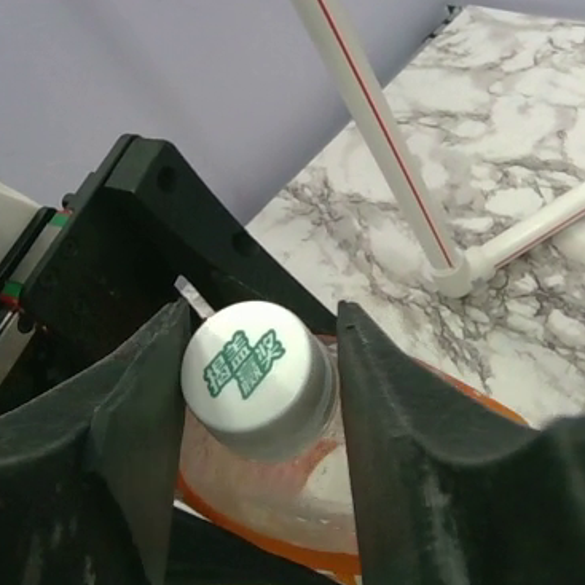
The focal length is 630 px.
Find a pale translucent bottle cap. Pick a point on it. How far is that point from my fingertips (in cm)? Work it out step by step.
Where the fingertips would meet: pixel (265, 319), depth ~ 14.9 cm
Pale translucent bottle cap: pixel (259, 375), depth ~ 12.3 cm
Forward = object depth - fingertip depth = 12.3 - 14.9 = -2.6 cm
Right of the fingertips ~ 0.0 cm
Down from the fingertips ~ 0.8 cm
Total distance = sqrt(forward**2 + right**2 + down**2) = sqrt((-2.6)**2 + 0.0**2 + 0.8**2) = 2.7 cm
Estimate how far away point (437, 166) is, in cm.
68.5
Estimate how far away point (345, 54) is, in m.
0.372
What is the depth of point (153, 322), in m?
0.131
